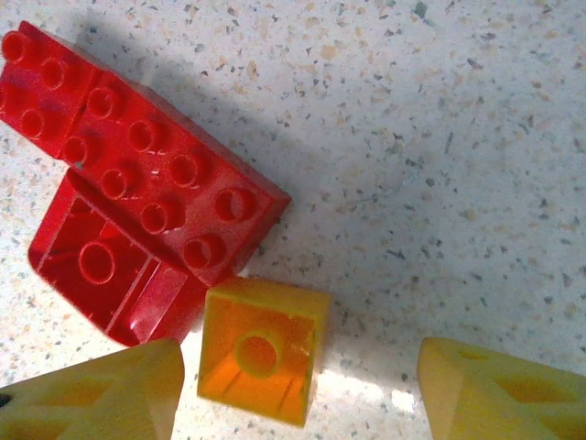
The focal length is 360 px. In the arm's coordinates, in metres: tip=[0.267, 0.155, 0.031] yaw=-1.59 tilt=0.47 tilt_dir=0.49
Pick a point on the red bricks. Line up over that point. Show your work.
Red bricks: at (137, 183)
Going straight down, the gripper lands at: (303, 350)
Offset right in the image ≈ -0.048 m
Offset up in the image ≈ 0.046 m
Image right, in the arm's axes = (cos(yaw), sin(yaw)) = (cos(-1.59), sin(-1.59)) = (-0.019, -1.000)
Image up, in the arm's axes = (-sin(yaw), cos(yaw)) = (1.000, -0.019)
Move = offset right × image right + offset up × image up = -0.048 × (-0.019, -1.000) + 0.046 × (1.000, -0.019) = (0.047, 0.047) m
Target = tip + move = (0.267, 0.155) + (0.047, 0.047) = (0.314, 0.202) m
Distance to move = √(0.047² + 0.047²) = 0.066 m
Already lined up (within 0.02 m)? 0.066 ≥ 0.02, so no
